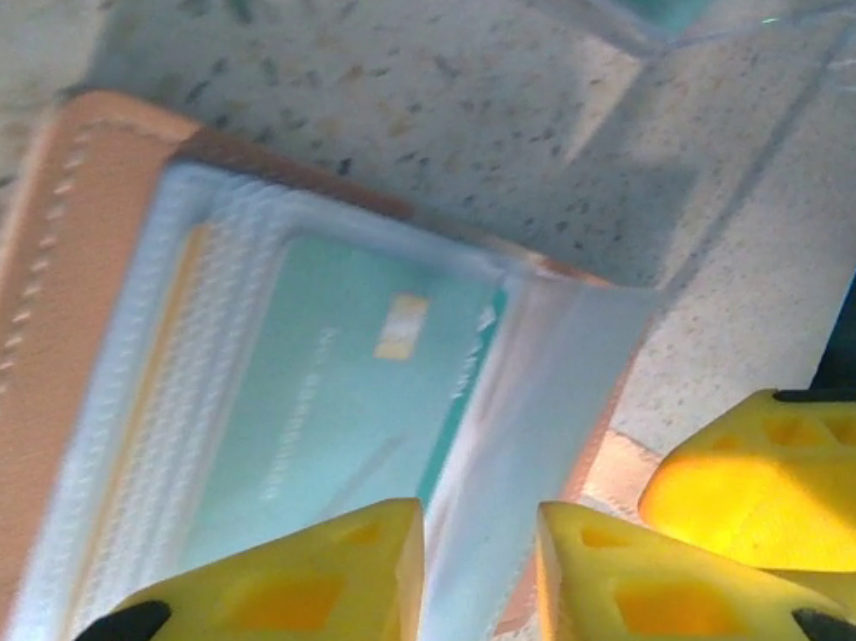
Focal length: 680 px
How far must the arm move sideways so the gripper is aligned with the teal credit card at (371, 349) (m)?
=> 0.020 m left.
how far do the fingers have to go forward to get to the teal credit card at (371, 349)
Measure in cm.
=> 3.7 cm.
